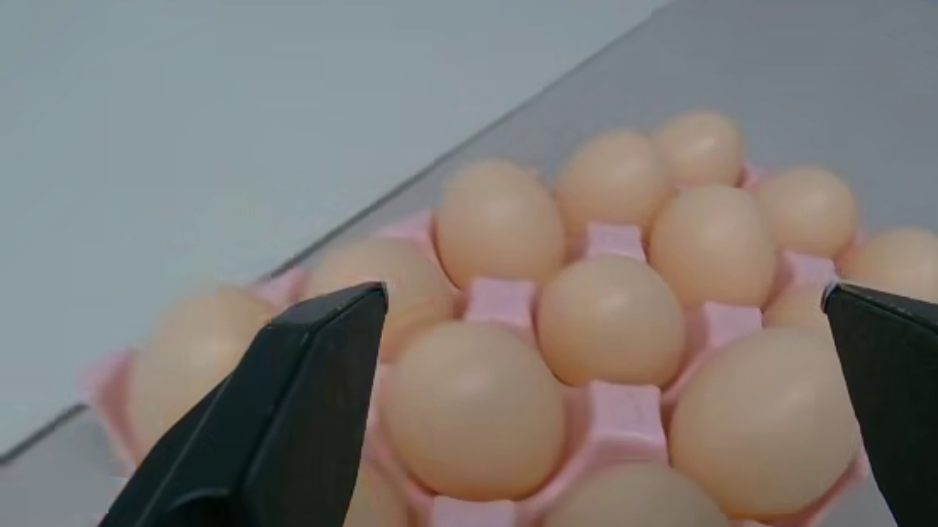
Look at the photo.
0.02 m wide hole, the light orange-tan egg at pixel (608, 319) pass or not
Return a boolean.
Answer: False
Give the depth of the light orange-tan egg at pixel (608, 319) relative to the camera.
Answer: Maybe 164 mm.
